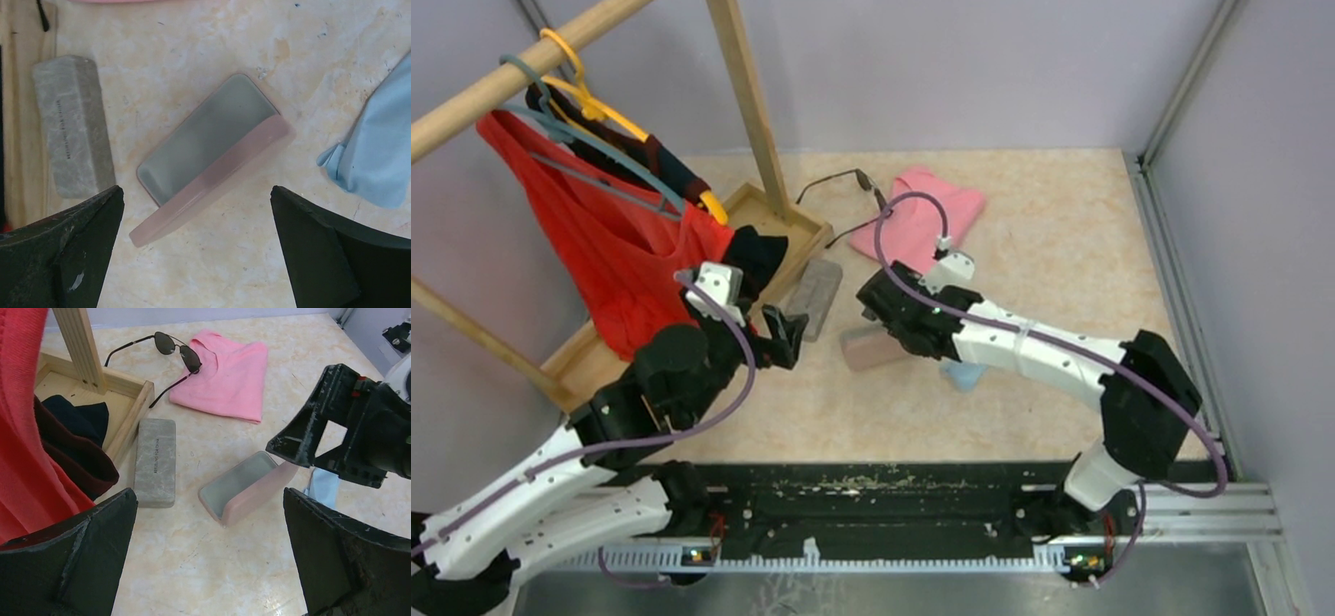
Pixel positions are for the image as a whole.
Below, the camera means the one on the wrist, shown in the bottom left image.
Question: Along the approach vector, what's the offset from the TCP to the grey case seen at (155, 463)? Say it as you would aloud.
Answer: One hundred eighty-six millimetres

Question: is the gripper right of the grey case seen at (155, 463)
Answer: Yes

